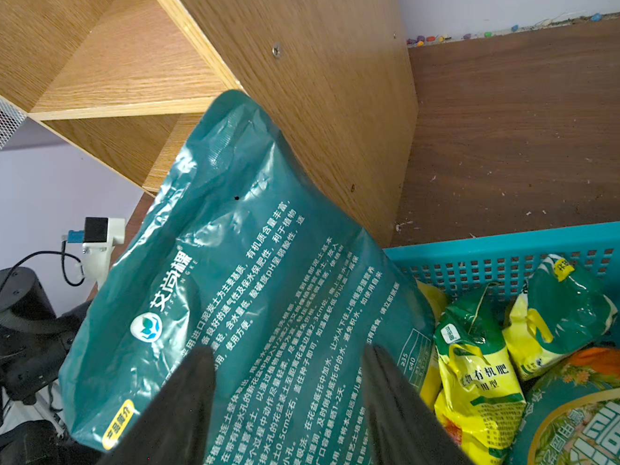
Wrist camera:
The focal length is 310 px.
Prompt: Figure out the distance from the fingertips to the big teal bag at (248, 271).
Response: 3.7 in

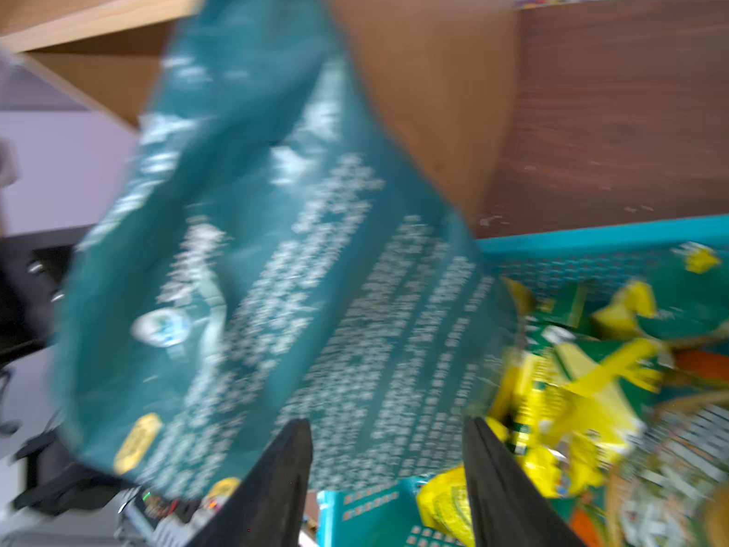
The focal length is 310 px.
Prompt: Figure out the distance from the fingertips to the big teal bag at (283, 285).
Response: 3.0 in

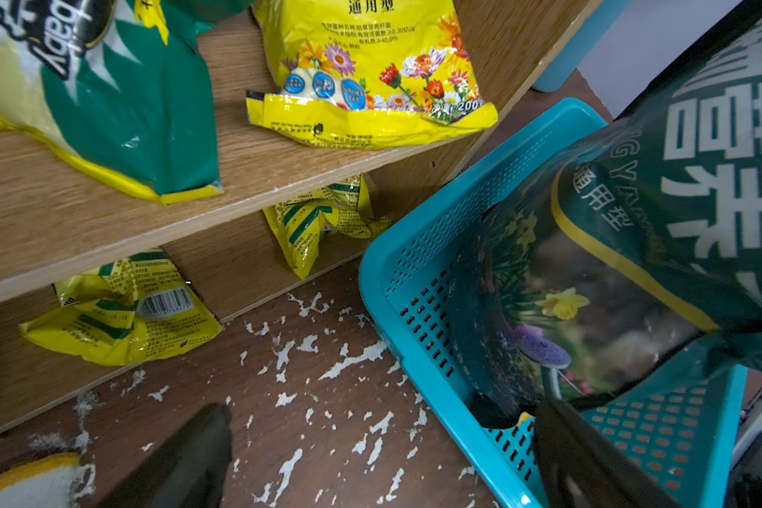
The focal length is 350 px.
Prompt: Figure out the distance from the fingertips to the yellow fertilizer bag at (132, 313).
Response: 6.4 in

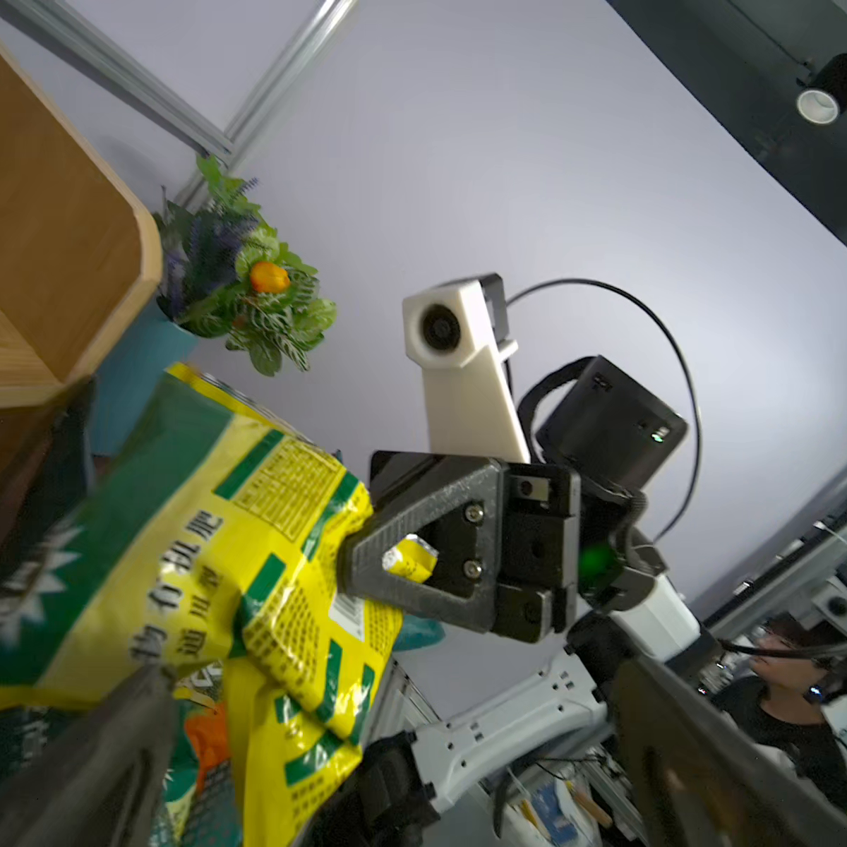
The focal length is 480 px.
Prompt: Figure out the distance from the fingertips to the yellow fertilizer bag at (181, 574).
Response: 2.3 in

